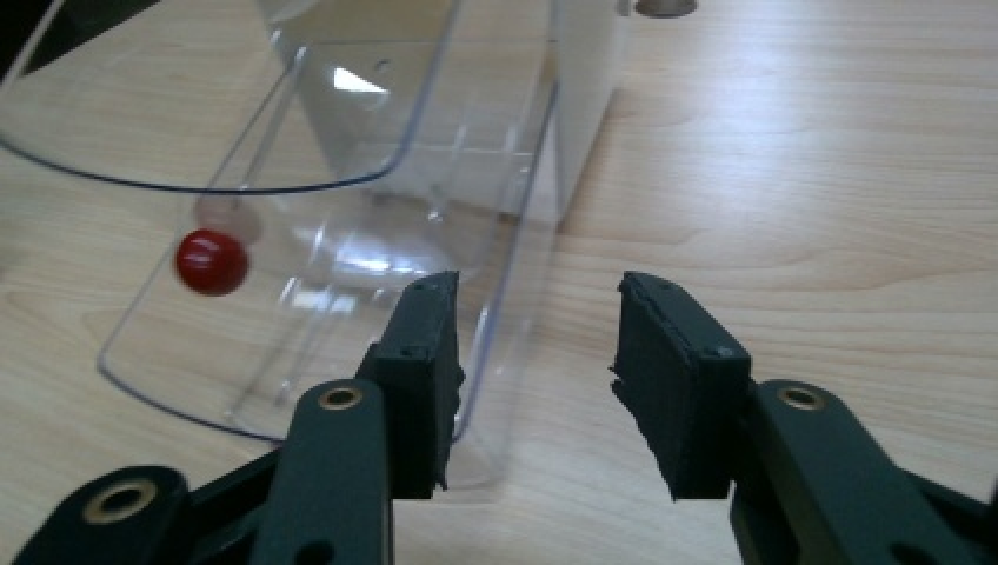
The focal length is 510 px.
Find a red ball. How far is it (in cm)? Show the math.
Pixel: (210, 260)
Endpoints: (197, 289), (224, 235)
Span in the image = sqrt((224 - 197)**2 + (289 - 235)**2) = 60 px
Actual span ~ 1.5 cm
Depth = focal length * actual span / span in the image = 510 * 1.5 / 60 = 12.8 cm
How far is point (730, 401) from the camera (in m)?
0.072
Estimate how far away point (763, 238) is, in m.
0.236
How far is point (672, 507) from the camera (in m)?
0.166
